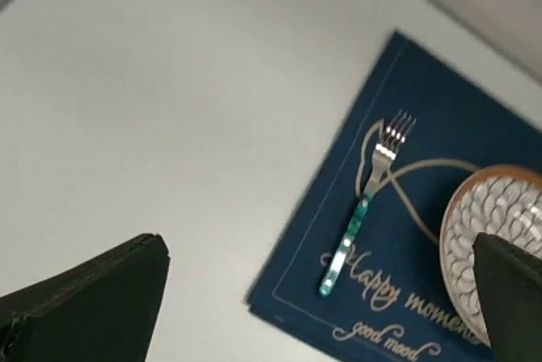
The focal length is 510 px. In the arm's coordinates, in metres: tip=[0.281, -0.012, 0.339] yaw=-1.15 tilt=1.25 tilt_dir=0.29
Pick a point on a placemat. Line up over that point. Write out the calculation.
Placemat: pixel (389, 321)
Going straight down, the gripper lands at: (188, 324)
Error right in the image ≈ 0.193 m
Error up in the image ≈ 0.008 m
Image right, in the arm's axes = (cos(yaw), sin(yaw)) = (cos(-1.15), sin(-1.15)) = (0.408, -0.913)
Image up, in the arm's axes = (-sin(yaw), cos(yaw)) = (0.913, 0.408)
Move = error right × image right + error up × image up = 0.193 × (0.408, -0.913) + 0.008 × (0.913, 0.408) = (0.086, -0.173) m
Goal = tip + move = (0.281, -0.012) + (0.086, -0.173) = (0.367, -0.185) m
Length of the move = √(0.086² + (-0.173)²) = 0.193 m
Lined up before the move (within 0.02 m)? 0.193 ≥ 0.02, so no
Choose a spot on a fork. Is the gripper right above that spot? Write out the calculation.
Fork: pixel (394, 131)
Going straight down, the gripper lands at: (188, 324)
Error right in the image ≈ 0.202 m
Error up in the image ≈ 0.213 m
Image right, in the arm's axes = (cos(yaw), sin(yaw)) = (cos(-1.15), sin(-1.15)) = (0.408, -0.913)
Image up, in the arm's axes = (-sin(yaw), cos(yaw)) = (0.913, 0.408)
Move = error right × image right + error up × image up = 0.202 × (0.408, -0.913) + 0.213 × (0.913, 0.408) = (0.277, -0.098) m
Goal = tip + move = (0.281, -0.012) + (0.277, -0.098) = (0.558, -0.110) m
Length of the move = √(0.277² + (-0.098)²) = 0.294 m
Lined up (within 0.02 m)? 0.294 ≥ 0.02, so no
